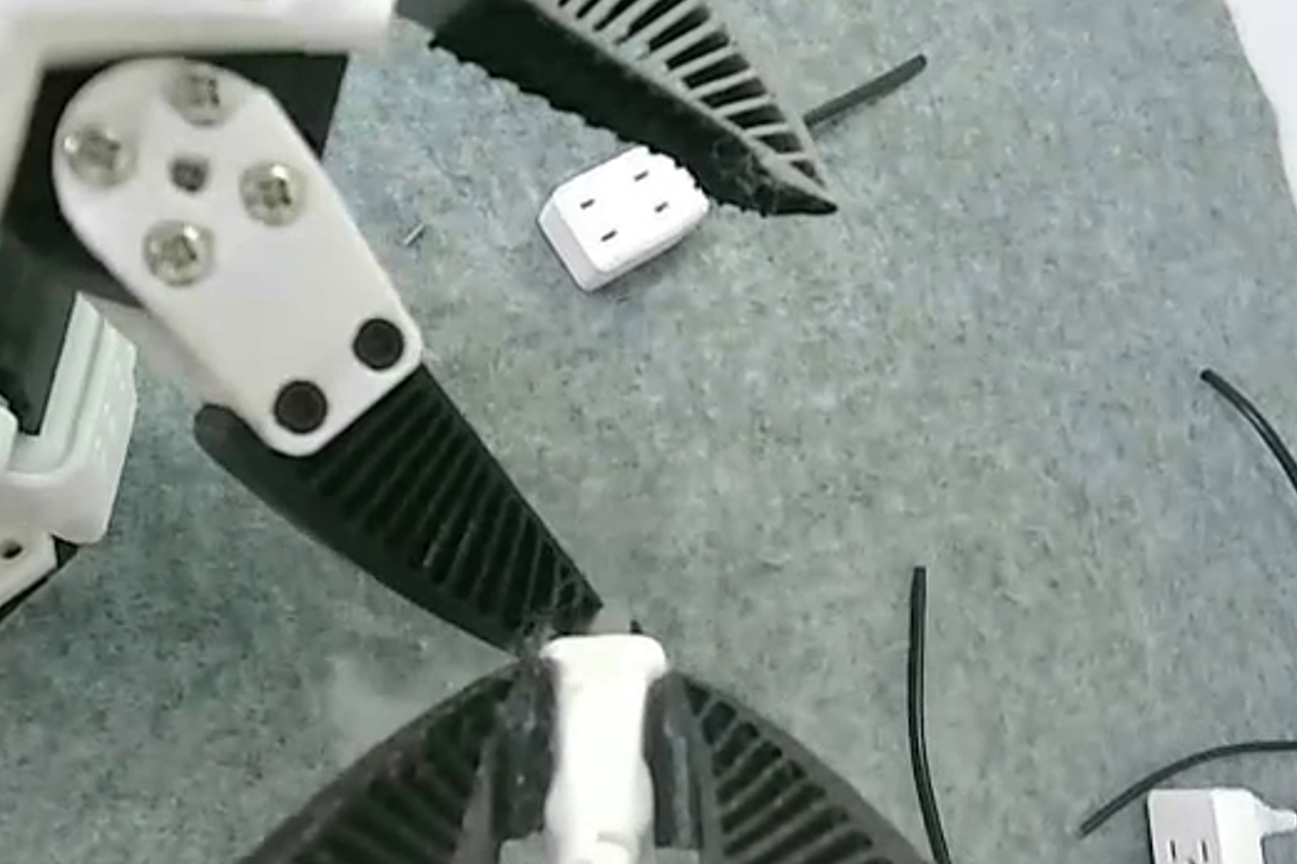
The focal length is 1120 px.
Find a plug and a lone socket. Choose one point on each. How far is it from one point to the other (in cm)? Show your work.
Plug: at (593, 827), depth ≈ 11.9 cm
Lone socket: at (618, 220), depth ≈ 35.3 cm
Gap in the image plane ≈ 12.3 cm
Depth gap = 35.3 - 11.9 = 23.4 cm
Straight-line distance = √(gap in the image plane² + depth gap²) = √(12.3² + 23.4²) = 26.4 cm
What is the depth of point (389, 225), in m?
0.345
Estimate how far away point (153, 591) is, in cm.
29.5
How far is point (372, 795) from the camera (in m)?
0.102
